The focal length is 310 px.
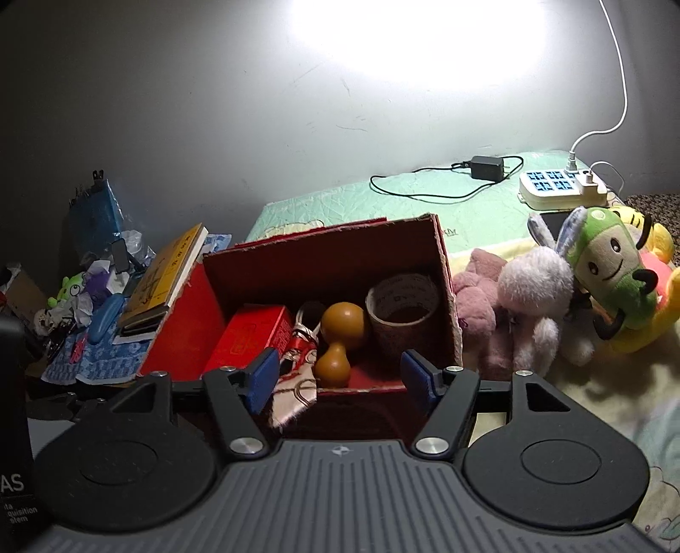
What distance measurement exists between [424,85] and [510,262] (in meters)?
0.47

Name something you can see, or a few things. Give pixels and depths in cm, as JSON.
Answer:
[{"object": "adapter", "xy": [487, 166], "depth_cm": 55.5}, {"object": "bed", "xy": [488, 221], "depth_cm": 47.9}, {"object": "power strip", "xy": [557, 189], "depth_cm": 43.8}]

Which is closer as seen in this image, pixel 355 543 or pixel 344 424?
pixel 355 543

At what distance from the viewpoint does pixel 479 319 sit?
25.3 cm

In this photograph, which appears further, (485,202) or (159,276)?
(159,276)

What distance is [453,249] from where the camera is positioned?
0.45m

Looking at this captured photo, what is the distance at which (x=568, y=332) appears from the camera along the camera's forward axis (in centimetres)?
26.0

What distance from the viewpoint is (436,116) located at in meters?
0.59

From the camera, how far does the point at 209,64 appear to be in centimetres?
52.4

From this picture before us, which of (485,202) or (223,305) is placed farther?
(485,202)

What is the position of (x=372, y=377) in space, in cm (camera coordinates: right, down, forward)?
(3.2, 11.3, 33.4)

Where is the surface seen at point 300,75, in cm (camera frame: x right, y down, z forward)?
(-8.6, -40.2, 54.7)

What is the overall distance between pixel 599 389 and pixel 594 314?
0.08 m

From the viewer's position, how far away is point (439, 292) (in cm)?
32.6

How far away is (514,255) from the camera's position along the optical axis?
1.322 ft

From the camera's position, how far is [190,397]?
0.08 m

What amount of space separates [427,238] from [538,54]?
0.55 meters

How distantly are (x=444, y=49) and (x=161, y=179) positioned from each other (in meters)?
0.74
